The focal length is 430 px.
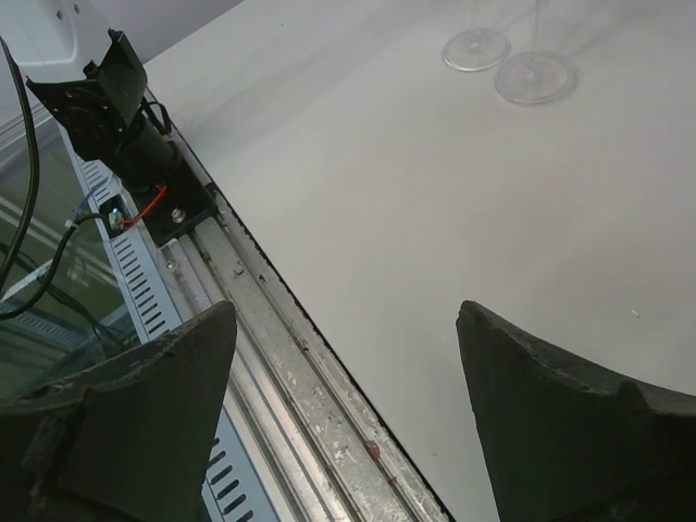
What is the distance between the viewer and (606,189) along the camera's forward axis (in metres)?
0.334

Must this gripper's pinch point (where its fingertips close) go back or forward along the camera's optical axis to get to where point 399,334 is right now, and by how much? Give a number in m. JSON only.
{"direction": "forward", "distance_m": 0.168}

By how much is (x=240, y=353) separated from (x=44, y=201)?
0.386 meters

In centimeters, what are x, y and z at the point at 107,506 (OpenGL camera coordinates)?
(-4.2, -4.2, -7.2)

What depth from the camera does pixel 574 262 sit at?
31.1 centimetres

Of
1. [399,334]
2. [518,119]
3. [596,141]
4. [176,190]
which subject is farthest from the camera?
[176,190]

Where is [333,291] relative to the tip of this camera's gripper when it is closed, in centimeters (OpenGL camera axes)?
(-1.3, -0.9, -19.9)

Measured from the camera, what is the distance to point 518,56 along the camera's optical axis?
431 millimetres

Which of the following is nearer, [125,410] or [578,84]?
[125,410]

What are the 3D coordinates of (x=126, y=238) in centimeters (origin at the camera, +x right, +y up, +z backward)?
(-23.4, 2.3, -43.9)

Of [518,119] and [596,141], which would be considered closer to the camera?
[596,141]

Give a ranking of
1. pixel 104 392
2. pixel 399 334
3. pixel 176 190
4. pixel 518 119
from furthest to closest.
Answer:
pixel 176 190 → pixel 518 119 → pixel 399 334 → pixel 104 392

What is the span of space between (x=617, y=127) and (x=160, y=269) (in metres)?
0.432

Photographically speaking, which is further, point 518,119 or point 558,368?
point 518,119

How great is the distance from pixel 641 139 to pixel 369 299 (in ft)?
0.859

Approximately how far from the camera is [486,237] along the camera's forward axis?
0.339m

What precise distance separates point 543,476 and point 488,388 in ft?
0.108

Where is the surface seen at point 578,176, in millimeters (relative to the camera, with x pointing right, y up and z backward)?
(186, 69, -346)

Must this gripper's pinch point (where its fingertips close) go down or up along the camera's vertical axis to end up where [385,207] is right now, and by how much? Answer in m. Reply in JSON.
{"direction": "up", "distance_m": 0.065}

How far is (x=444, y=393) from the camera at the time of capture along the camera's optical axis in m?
0.289

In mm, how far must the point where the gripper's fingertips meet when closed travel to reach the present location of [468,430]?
173

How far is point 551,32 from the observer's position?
0.438 metres

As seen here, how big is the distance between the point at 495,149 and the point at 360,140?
5.13 inches

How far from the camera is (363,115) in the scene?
44.4 centimetres

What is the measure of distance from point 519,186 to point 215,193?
0.970 feet

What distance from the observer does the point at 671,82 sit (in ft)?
1.215

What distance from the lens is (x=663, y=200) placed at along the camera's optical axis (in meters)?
0.318
